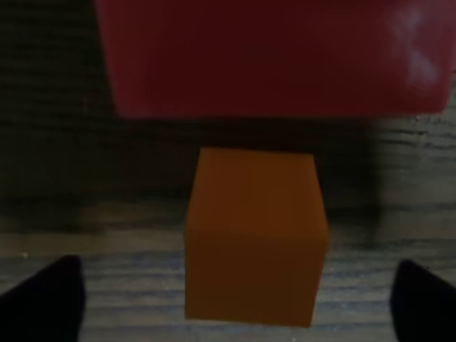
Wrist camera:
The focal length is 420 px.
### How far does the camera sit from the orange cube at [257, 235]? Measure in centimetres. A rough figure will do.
7 cm

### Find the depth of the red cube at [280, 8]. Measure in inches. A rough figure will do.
2 in

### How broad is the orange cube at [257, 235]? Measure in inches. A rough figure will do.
1 in

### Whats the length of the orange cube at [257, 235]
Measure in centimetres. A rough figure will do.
3 cm

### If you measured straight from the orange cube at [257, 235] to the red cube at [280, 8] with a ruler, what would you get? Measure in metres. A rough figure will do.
0.04 m

